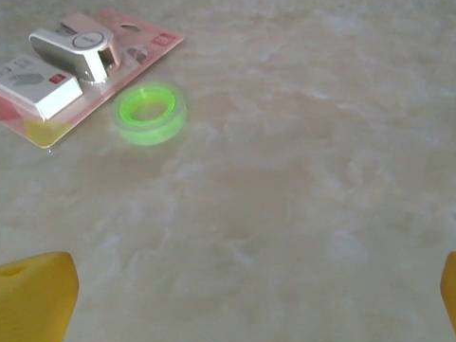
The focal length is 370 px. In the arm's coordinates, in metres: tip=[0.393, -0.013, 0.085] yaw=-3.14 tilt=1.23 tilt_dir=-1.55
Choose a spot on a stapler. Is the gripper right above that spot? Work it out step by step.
Stapler: pixel (81, 45)
Where the gripper would land: below the picture
Offset right in the picture ≈ -0.124 m
Offset up in the picture ≈ 0.176 m
Picture right, in the arm's axes = (cos(yaw), sin(yaw)) = (cos(-3.14), sin(-3.14)) = (-1.000, -0.002)
Picture up, in the arm's axes = (-sin(yaw), cos(yaw)) = (0.002, -1.000)
Move = offset right × picture right + offset up × picture up = -0.124 × (-1.000, -0.002) + 0.176 × (0.002, -1.000) = (0.124, -0.176) m
New position = tip + move = (0.393, -0.013) + (0.124, -0.176) = (0.517, -0.189) m
Length of the move = √(0.124² + (-0.176)²) = 0.215 m
Lined up (within 0.02 m)? 0.215 ≥ 0.02, so no
